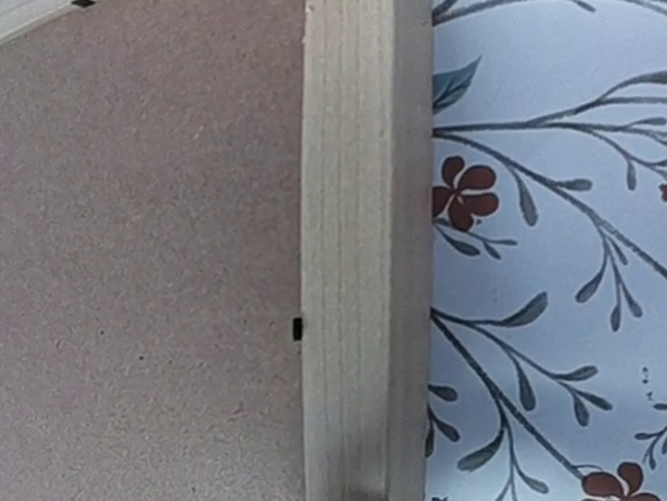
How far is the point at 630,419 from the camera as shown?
0.323 feet

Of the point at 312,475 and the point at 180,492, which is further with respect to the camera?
the point at 180,492

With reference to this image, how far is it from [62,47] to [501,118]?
0.127 m

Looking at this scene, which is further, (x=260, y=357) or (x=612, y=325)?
(x=260, y=357)

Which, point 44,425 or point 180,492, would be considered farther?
point 44,425

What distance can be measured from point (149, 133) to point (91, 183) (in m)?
0.025

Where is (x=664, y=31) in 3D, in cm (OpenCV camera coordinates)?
(6.6, -4.6, 9.3)

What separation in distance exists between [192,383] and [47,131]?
88mm

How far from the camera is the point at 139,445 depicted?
5.53 inches

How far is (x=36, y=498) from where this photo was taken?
6.53 inches

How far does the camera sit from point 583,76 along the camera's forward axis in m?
0.101

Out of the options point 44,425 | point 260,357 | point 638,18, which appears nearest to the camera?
point 638,18

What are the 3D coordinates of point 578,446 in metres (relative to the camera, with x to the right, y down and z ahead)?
(0.052, 0.041, 0.103)

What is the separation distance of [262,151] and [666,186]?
85mm

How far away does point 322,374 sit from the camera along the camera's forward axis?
0.105m

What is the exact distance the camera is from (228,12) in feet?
0.400

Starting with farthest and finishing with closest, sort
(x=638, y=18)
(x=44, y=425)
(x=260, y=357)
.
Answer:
1. (x=44, y=425)
2. (x=260, y=357)
3. (x=638, y=18)

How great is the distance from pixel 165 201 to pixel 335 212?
51 millimetres

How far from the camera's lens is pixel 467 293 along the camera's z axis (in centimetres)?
11.4

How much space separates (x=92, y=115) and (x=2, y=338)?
0.085 meters

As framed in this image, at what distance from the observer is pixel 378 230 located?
0.327ft

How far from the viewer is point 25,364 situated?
0.528ft

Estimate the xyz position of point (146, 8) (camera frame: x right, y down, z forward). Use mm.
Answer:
(-50, -64, 132)
